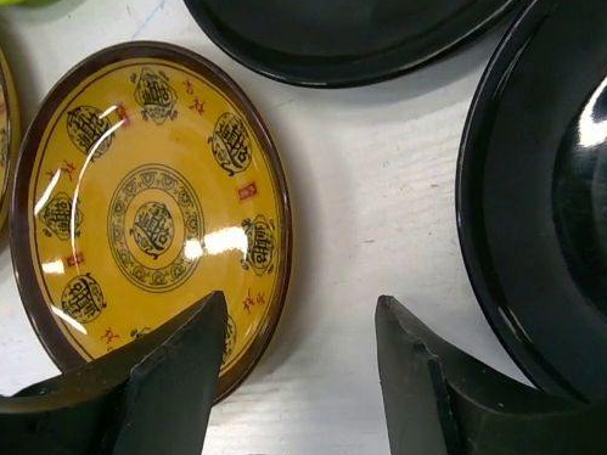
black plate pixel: (595,200)
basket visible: No
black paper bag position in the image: Not in this picture
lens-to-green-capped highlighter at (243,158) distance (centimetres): No green-capped highlighter in view
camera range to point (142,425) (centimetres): 7.9
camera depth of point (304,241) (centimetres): 17.3
